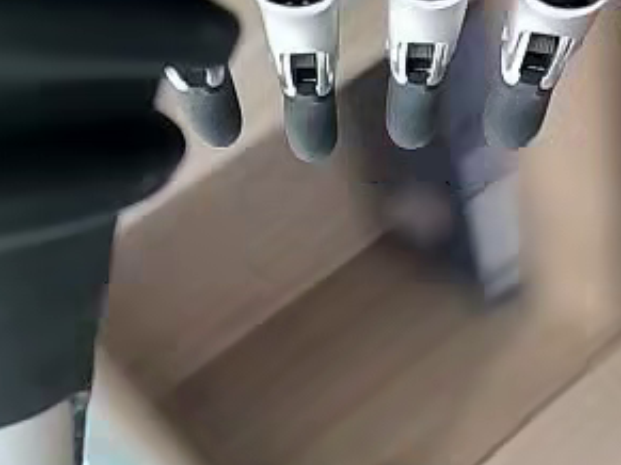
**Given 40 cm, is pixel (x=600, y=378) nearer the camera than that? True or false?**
false

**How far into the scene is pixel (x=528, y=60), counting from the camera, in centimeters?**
15.4 cm or so.

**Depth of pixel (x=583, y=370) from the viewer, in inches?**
Somewhere near 24.2 in.

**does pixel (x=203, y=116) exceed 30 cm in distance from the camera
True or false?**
false

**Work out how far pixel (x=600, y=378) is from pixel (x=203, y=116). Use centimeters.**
About 53.4 cm, straight-line.

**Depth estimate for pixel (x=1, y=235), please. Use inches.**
2.4 in or so.

